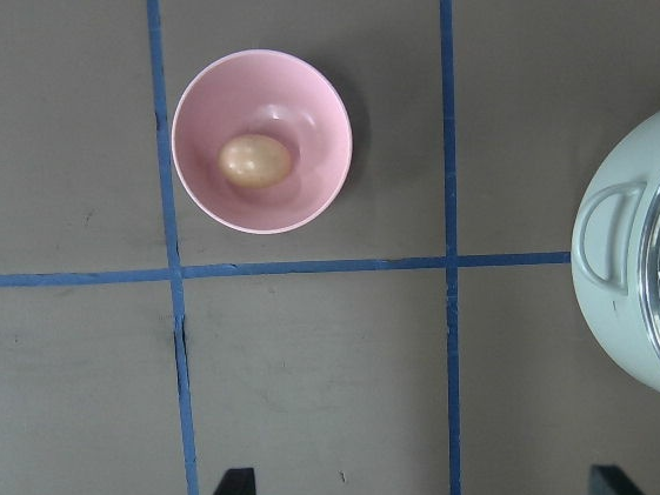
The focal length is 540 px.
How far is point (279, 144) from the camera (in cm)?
43.6
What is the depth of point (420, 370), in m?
0.485
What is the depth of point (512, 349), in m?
0.483
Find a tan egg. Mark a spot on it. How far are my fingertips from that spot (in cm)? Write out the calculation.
Where the fingertips would meet: at (418, 479), depth ≈ 16.0 cm
Tan egg: at (253, 161), depth ≈ 42.6 cm
Ahead = object depth - fingertip depth = 42.6 - 16.0 = 26.6 cm
Right of the fingertips ≈ -10.9 cm
Down from the fingertips ≈ -15.2 cm
Total distance = sqrt(ahead^2 + right^2 + down^2) = sqrt(26.6^2 + (-10.9)^2 + (-15.2)^2) = 32.5 cm
